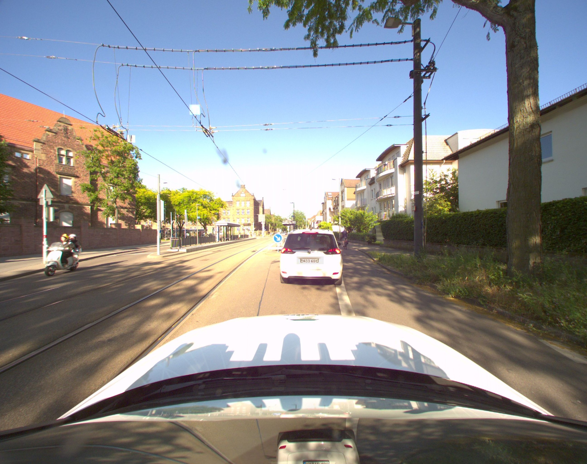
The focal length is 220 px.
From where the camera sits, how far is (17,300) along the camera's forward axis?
5.42 meters

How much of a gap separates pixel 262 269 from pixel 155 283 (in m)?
3.67

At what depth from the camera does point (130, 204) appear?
38.0m

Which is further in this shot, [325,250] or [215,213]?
[215,213]

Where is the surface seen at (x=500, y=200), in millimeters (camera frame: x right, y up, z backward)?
(12659, 1832, -13703)

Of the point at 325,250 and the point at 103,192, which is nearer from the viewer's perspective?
the point at 325,250

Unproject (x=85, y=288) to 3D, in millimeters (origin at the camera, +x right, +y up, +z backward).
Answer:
(-6276, -1682, -6488)

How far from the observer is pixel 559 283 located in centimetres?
400

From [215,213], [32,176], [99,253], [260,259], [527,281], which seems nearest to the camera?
[527,281]

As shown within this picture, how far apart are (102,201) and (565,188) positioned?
4527cm

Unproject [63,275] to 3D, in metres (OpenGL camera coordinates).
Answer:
(-9.12, -1.73, -8.55)

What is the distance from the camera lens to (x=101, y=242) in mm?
22590

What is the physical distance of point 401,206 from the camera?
24650mm

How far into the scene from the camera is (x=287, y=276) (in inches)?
236

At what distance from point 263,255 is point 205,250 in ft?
26.8

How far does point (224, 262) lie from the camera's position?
1147 cm

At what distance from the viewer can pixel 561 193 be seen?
34.7ft

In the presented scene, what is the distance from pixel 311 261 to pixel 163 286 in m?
4.44

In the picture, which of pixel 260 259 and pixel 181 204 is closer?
pixel 260 259

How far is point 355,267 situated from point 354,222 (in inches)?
850

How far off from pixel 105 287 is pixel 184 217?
47987 millimetres

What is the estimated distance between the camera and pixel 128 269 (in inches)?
392

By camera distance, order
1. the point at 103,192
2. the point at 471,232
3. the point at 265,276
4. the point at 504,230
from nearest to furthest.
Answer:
1. the point at 504,230
2. the point at 265,276
3. the point at 471,232
4. the point at 103,192
